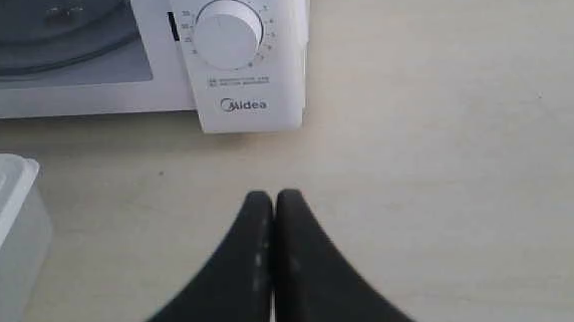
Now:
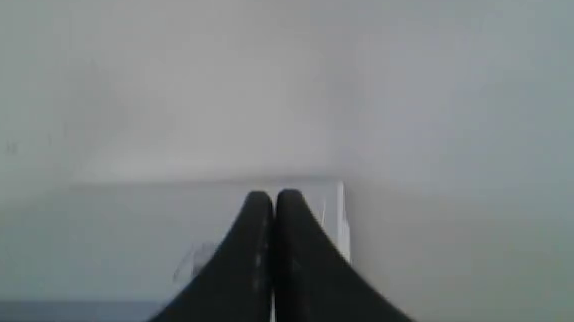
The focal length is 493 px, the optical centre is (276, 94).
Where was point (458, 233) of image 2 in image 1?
out of view
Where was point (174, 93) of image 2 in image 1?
out of view
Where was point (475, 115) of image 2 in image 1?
out of view
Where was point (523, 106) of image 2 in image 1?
out of view
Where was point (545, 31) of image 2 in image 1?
out of view
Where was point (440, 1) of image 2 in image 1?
out of view
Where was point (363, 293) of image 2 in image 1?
on the gripper
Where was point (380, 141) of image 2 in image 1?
out of view
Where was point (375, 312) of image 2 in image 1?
on the gripper
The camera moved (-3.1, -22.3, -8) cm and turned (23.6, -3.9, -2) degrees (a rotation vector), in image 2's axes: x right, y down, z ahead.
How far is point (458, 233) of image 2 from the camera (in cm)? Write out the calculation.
Same point in image 1: out of view, so can't triangulate
Depth by eye ≈ 67.1 cm
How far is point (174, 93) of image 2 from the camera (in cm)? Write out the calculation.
Same point in image 1: out of view, so can't triangulate
Depth by eye ≈ 67.4 cm
